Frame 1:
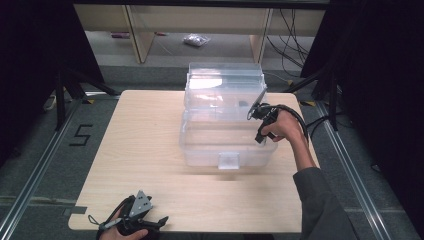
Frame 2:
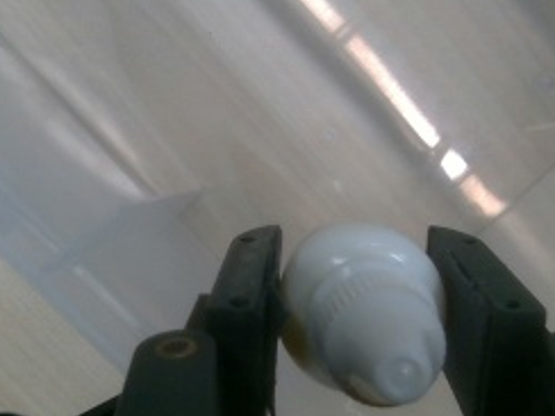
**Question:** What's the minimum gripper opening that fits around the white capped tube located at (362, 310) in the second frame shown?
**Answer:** About 2.7 cm, judging by the image.

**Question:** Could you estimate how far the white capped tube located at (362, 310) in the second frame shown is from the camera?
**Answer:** Roughly 7.6 cm.

